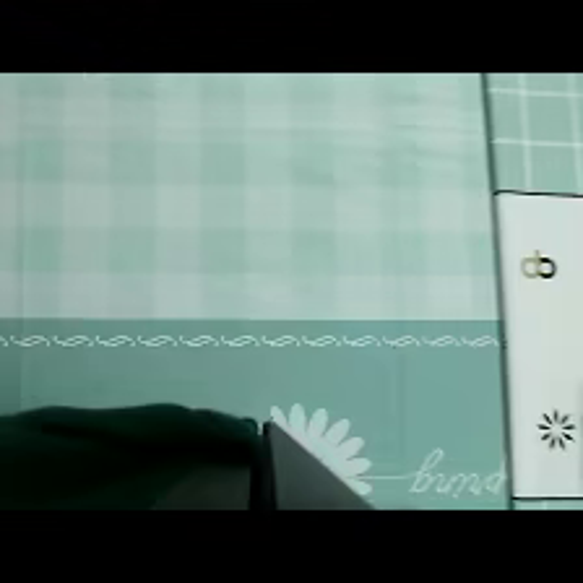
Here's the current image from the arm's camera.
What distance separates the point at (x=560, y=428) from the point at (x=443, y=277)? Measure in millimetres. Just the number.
177

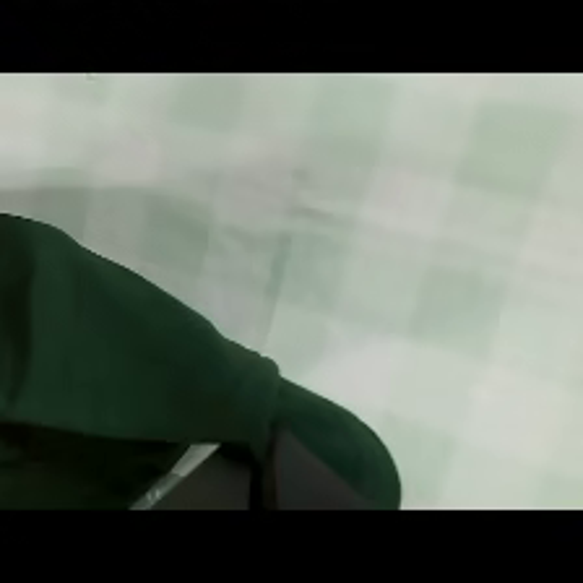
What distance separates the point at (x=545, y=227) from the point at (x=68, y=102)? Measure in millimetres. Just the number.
256

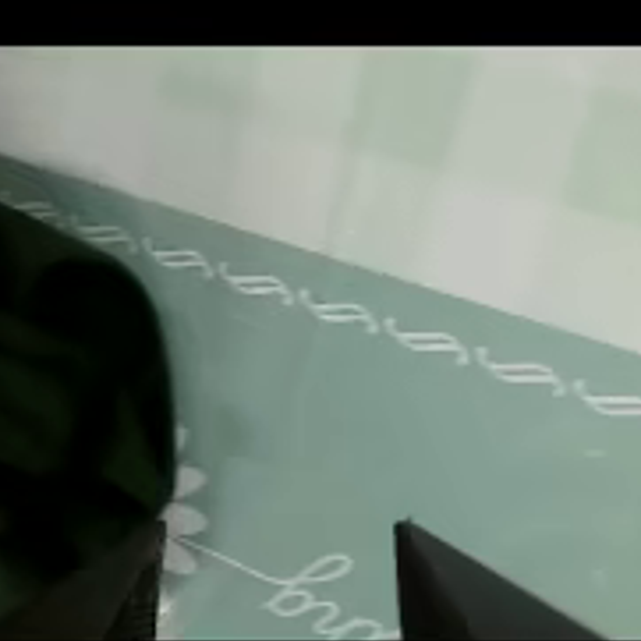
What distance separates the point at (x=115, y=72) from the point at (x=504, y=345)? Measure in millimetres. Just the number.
182

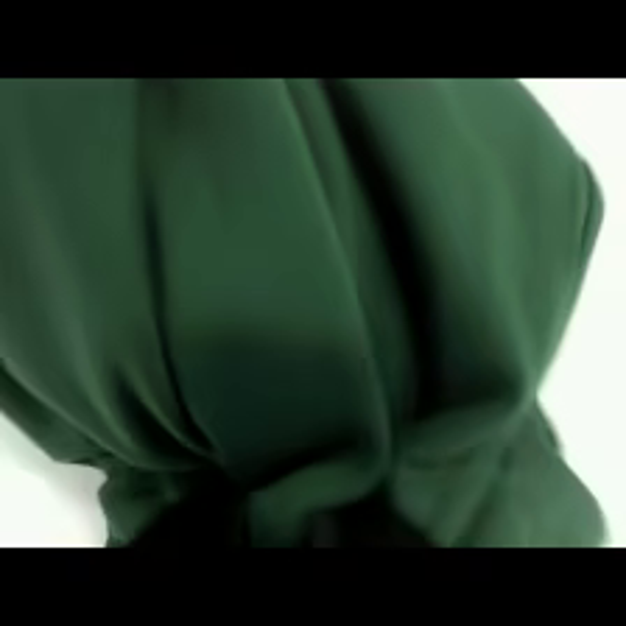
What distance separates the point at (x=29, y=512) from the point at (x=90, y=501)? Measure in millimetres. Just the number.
19

